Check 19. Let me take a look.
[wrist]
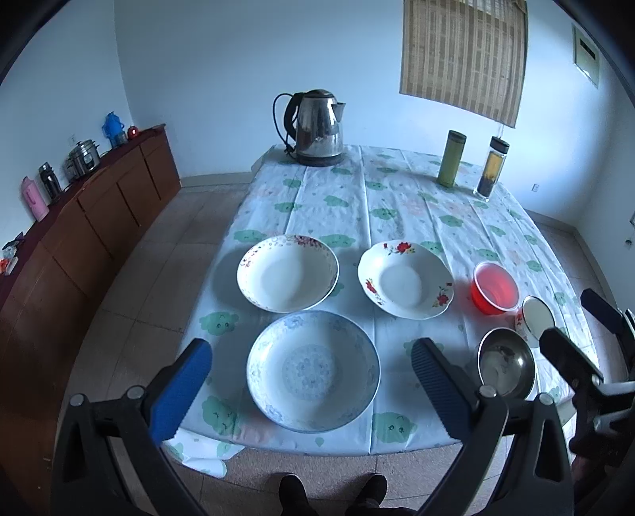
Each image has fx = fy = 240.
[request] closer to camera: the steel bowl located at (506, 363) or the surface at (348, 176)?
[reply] The steel bowl located at (506, 363).
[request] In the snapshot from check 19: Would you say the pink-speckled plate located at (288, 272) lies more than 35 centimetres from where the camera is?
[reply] Yes.
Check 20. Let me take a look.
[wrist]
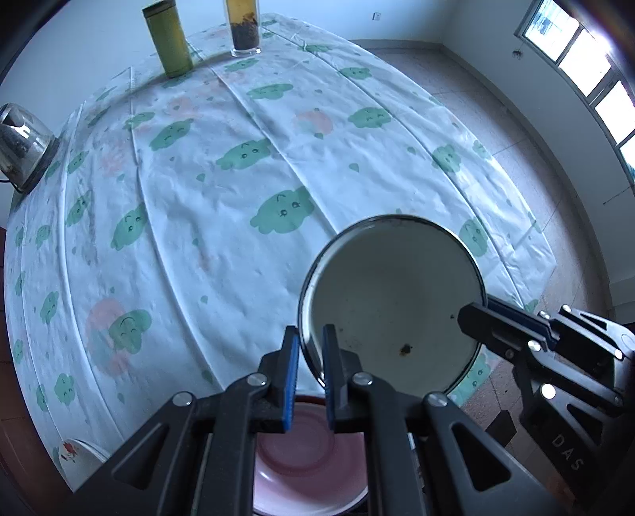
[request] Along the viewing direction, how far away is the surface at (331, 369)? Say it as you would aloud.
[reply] Nine centimetres.
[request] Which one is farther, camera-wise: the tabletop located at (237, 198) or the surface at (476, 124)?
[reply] The surface at (476, 124).
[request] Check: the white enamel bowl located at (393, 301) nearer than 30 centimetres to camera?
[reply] Yes.
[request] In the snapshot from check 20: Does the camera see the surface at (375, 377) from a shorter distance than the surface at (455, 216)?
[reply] Yes.
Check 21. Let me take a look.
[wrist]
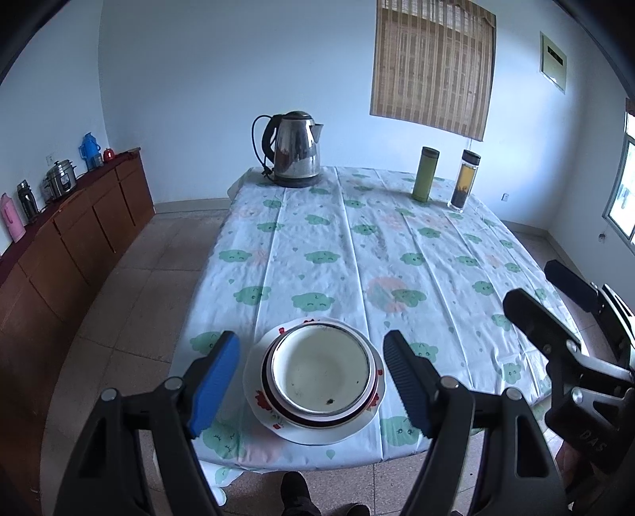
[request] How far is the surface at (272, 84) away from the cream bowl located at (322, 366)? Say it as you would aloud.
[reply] Two hundred three centimetres.
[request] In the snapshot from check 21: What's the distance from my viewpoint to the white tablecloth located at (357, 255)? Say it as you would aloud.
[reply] Fifty-two centimetres.
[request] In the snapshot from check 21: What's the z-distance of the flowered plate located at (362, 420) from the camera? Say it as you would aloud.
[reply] Twenty-four centimetres.
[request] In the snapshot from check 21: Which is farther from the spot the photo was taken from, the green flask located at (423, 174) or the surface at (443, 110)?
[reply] The surface at (443, 110).
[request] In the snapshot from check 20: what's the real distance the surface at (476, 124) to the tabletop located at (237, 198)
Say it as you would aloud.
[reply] Two hundred twenty-five centimetres.
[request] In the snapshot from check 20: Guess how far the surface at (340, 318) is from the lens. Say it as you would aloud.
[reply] Fourteen centimetres.
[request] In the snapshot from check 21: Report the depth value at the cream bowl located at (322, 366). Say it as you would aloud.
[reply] Twenty-nine centimetres.
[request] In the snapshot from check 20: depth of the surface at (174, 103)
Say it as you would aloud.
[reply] Twenty-eight centimetres.
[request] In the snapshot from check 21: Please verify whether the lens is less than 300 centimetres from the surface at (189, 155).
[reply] Yes.
